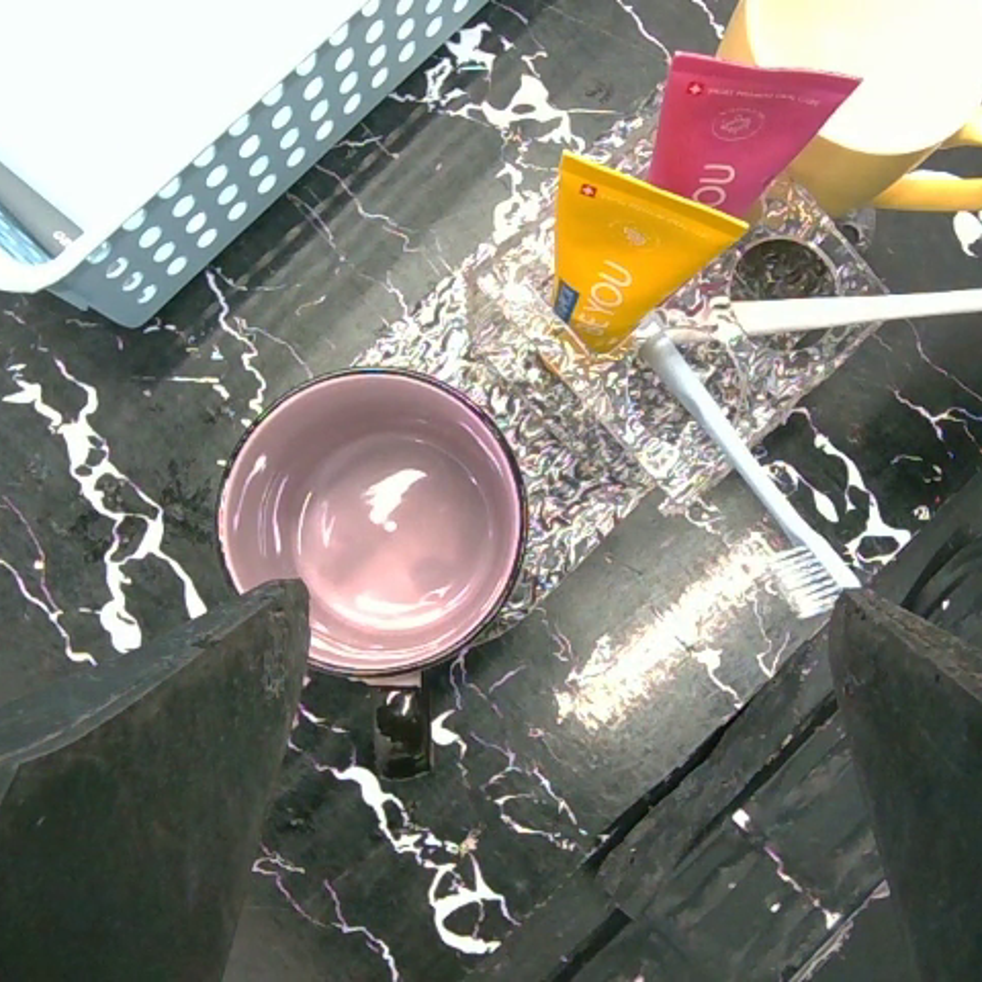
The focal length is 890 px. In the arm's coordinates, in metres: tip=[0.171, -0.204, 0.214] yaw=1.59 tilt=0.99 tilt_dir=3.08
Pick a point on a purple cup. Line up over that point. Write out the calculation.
Purple cup: at (375, 510)
Spot straight below the gripper: (505, 600)
Gap right in the picture: about -0.049 m
Gap up in the picture: about 0.033 m
Picture right, in the arm's axes = (cos(yaw), sin(yaw)) = (cos(1.59), sin(1.59)) = (-0.019, 1.000)
Picture up, in the arm's axes = (-sin(yaw), cos(yaw)) = (-1.000, -0.019)
Move = gap right * picture right + gap up * picture up = -0.049 * (-0.019, 1.000) + 0.033 * (-1.000, -0.019) = (-0.032, -0.050) m
Target = tip + move = (0.171, -0.204) + (-0.032, -0.050) = (0.139, -0.254) m
Length of the move = sqrt((-0.032)^2 + (-0.050)^2) = 0.059 m
Lined up to begin with (within 0.02 m)? 0.059 >= 0.02, so no
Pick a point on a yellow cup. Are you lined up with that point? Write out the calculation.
Yellow cup: at (917, 46)
Spot straight below the gripper: (505, 600)
Gap right in the picture: about 0.119 m
Gap up in the picture: about 0.170 m
Picture right, in the arm's axes = (cos(yaw), sin(yaw)) = (cos(1.59), sin(1.59)) = (-0.019, 1.000)
Picture up, in the arm's axes = (-sin(yaw), cos(yaw)) = (-1.000, -0.019)
Move = gap right * picture right + gap up * picture up = 0.119 * (-0.019, 1.000) + 0.170 * (-1.000, -0.019) = (-0.172, 0.116) m
Target = tip + move = (0.171, -0.204) + (-0.172, 0.116) = (-0.001, -0.088) m
Length of the move = sqrt((-0.172)^2 + 0.116^2) = 0.207 m
Lined up (within 0.02 m)? 0.207 >= 0.02, so no
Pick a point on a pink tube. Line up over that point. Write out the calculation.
Pink tube: at (743, 113)
Spot straight below the gripper: (505, 600)
Gap right in the picture: about 0.052 m
Gap up in the picture: about 0.124 m
Picture right, in the arm's axes = (cos(yaw), sin(yaw)) = (cos(1.59), sin(1.59)) = (-0.019, 1.000)
Picture up, in the arm's axes = (-sin(yaw), cos(yaw)) = (-1.000, -0.019)
Move = gap right * picture right + gap up * picture up = 0.052 * (-0.019, 1.000) + 0.124 * (-1.000, -0.019) = (-0.125, 0.050) m
Target = tip + move = (0.171, -0.204) + (-0.125, 0.050) = (0.046, -0.154) m
Length of the move = sqrt((-0.125)^2 + 0.050^2) = 0.135 m
Lined up to begin with (within 0.02 m)? 0.135 >= 0.02, so no
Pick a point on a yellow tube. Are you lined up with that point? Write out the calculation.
Yellow tube: at (641, 236)
Spot straight below the gripper: (505, 600)
Gap right in the picture: about 0.027 m
Gap up in the picture: about 0.092 m
Picture right, in the arm's axes = (cos(yaw), sin(yaw)) = (cos(1.59), sin(1.59)) = (-0.019, 1.000)
Picture up, in the arm's axes = (-sin(yaw), cos(yaw)) = (-1.000, -0.019)
Move = gap right * picture right + gap up * picture up = 0.027 * (-0.019, 1.000) + 0.092 * (-1.000, -0.019) = (-0.093, 0.025) m
Target = tip + move = (0.171, -0.204) + (-0.093, 0.025) = (0.078, -0.179) m
Length of the move = sqrt((-0.093)^2 + 0.025^2) = 0.096 m
Lined up (within 0.02 m)? 0.096 >= 0.02, so no
